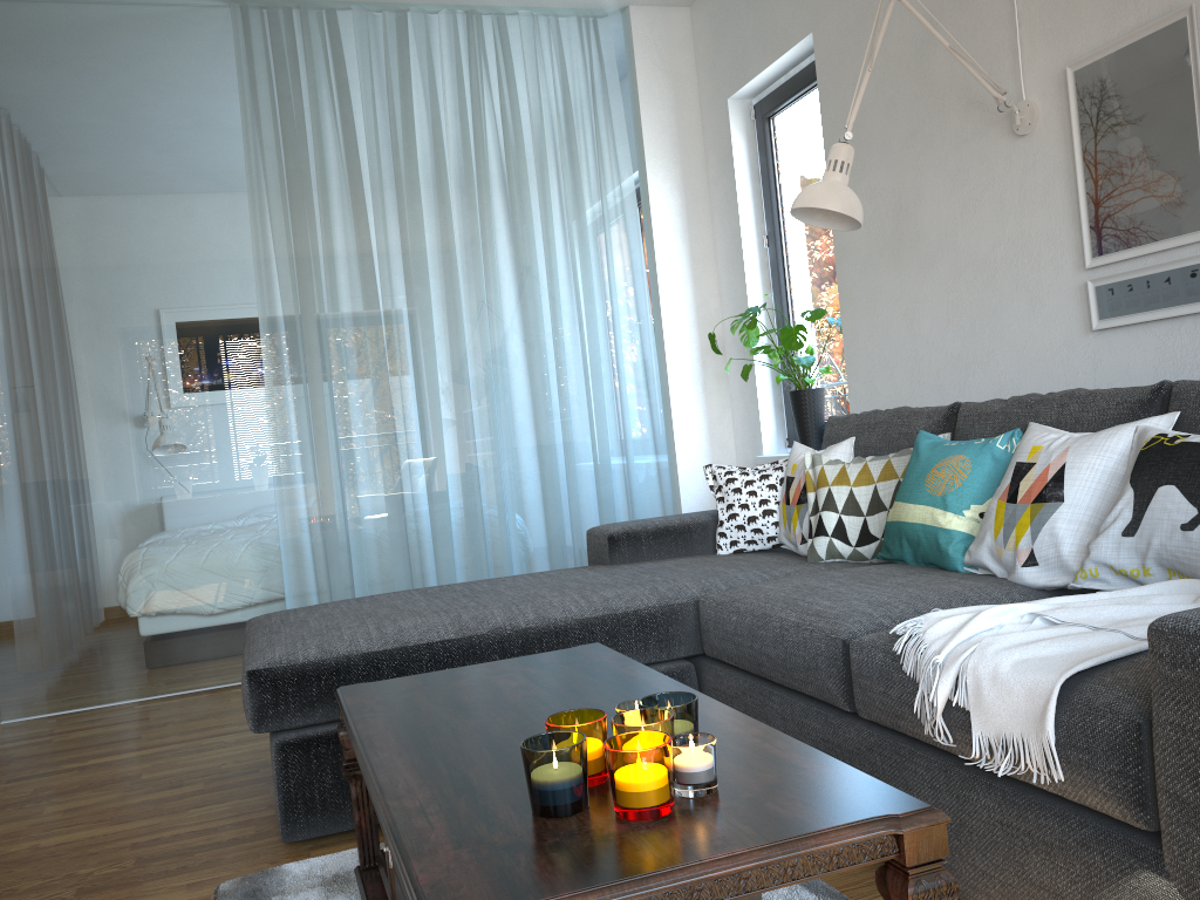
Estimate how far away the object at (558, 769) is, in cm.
122.8
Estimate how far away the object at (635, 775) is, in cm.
119.2
